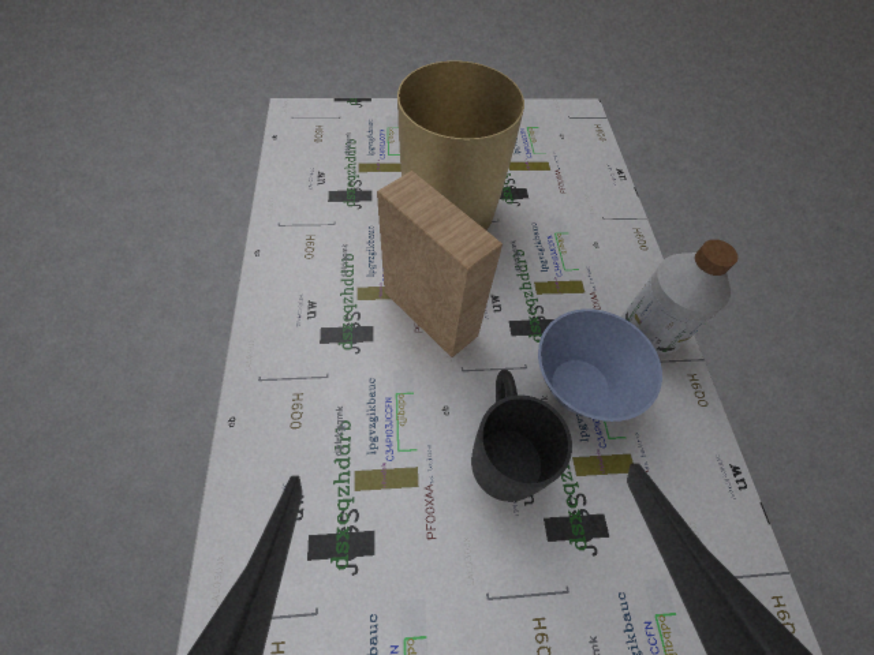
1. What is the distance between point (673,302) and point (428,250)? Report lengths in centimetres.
approx. 22.9 cm
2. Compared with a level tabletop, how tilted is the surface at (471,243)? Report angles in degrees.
approx. 0°
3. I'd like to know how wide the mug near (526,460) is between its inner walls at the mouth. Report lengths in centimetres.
approx. 6.8 cm
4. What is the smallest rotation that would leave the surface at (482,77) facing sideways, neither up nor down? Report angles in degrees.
approx. 0°
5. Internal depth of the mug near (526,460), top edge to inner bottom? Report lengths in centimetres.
approx. 7.6 cm
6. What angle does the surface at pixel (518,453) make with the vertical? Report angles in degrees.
approx. 90°
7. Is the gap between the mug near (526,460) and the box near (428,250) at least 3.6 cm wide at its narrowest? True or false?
true
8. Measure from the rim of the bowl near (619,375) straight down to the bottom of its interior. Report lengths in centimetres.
approx. 5.7 cm
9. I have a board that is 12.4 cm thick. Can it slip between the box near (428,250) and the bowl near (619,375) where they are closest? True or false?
false
